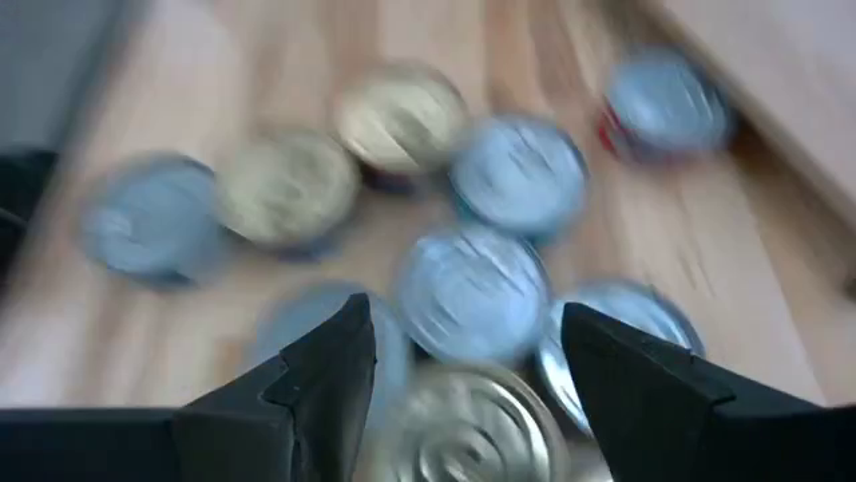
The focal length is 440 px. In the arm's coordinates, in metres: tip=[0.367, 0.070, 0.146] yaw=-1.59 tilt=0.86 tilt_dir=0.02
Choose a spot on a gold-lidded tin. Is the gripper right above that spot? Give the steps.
Gold-lidded tin: pixel (471, 427)
Where the gripper would land: (464, 396)
Gap right in the image ≈ 0.002 m
Gap up in the image ≈ -0.014 m
Image right, in the arm's axes = (cos(yaw), sin(yaw)) = (cos(-1.59), sin(-1.59)) = (-0.019, -1.000)
Image up, in the arm's axes = (-sin(yaw), cos(yaw)) = (1.000, -0.019)
Move = gap right × image right + gap up × image up = 0.002 × (-0.019, -1.000) + (-0.014) × (1.000, -0.019) = (-0.014, -0.002) m
Target = tip + move = (0.367, 0.070) + (-0.014, -0.002) = (0.353, 0.068) m
Distance to move = √((-0.014)² + (-0.002)²) = 0.014 m
Lined up (within 0.02 m)? 0.014 < 0.02, so yes
